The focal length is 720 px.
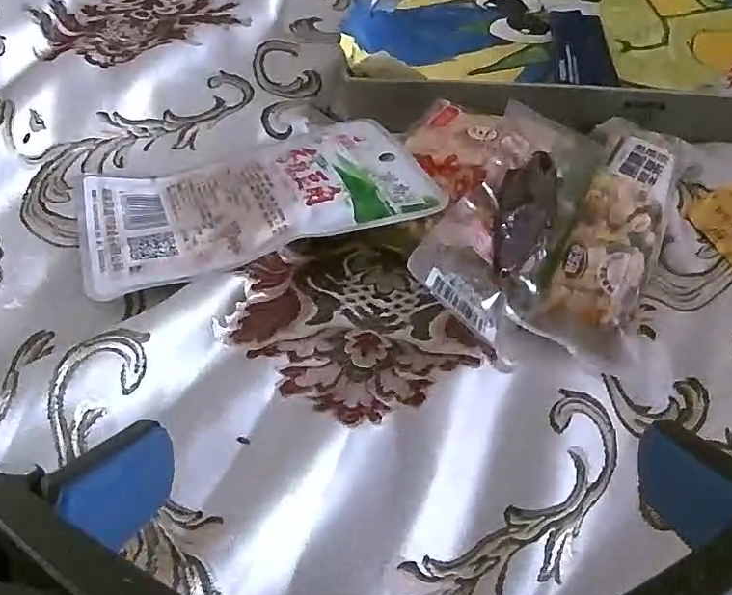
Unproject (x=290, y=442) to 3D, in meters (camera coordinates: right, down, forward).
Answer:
(-0.025, 0.049, 0.239)

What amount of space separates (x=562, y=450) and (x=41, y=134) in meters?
0.285

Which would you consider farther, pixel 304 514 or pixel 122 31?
pixel 122 31

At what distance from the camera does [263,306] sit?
290 millimetres

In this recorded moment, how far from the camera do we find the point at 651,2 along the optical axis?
1.669 ft

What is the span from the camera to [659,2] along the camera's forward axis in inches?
19.98

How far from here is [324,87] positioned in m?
0.436

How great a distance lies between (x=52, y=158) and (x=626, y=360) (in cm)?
28.6

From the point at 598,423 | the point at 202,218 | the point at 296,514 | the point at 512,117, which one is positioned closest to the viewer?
the point at 296,514

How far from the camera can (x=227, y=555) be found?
18.9 cm

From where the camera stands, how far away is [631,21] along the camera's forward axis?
1.608 feet

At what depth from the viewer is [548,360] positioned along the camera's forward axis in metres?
0.277

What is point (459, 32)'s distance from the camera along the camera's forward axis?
1.608ft

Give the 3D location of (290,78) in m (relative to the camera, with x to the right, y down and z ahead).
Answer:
(-0.048, -0.137, 0.437)

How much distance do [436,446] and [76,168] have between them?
0.735ft

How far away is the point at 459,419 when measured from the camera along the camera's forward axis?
25.5cm

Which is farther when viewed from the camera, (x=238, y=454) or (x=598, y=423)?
(x=598, y=423)

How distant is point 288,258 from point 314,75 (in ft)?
0.589

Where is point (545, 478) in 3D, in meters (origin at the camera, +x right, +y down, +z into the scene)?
(0.060, 0.062, 0.236)

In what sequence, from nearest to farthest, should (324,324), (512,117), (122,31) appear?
(324,324) < (512,117) < (122,31)

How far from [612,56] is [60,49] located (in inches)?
14.98

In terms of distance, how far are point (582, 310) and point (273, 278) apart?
0.127 metres

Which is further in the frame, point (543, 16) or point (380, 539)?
point (543, 16)
